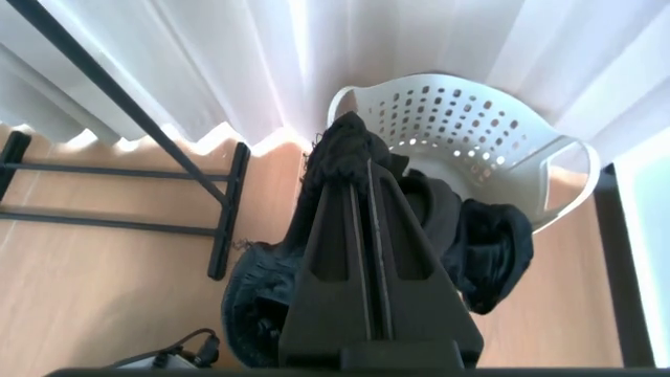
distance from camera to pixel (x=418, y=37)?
approximately 61.7 centimeters
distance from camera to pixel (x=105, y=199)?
approximately 101.9 centimeters
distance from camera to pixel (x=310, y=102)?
approximately 80.4 centimeters
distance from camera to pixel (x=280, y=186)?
approximately 100.7 centimeters
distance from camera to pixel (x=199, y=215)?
approximately 98.1 centimeters
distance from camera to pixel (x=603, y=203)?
approximately 89.8 centimeters
